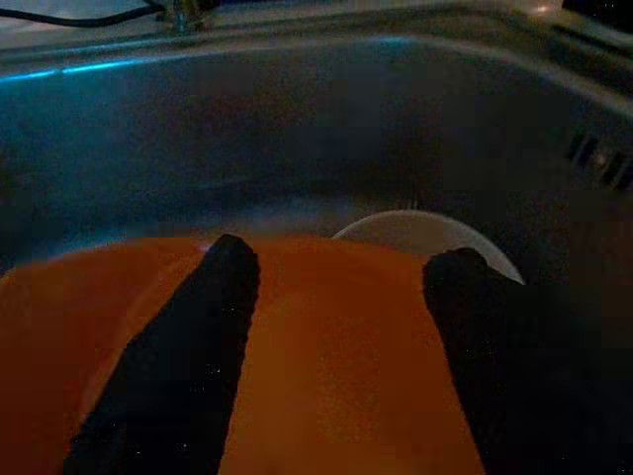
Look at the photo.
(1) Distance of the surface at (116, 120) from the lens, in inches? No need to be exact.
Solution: 11
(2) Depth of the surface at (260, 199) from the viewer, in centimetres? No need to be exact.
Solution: 36
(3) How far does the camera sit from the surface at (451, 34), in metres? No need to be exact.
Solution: 0.30
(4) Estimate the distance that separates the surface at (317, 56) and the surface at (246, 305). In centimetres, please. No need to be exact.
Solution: 26
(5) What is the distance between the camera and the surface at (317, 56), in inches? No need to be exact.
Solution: 12
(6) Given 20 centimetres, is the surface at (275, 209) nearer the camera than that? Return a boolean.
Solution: false
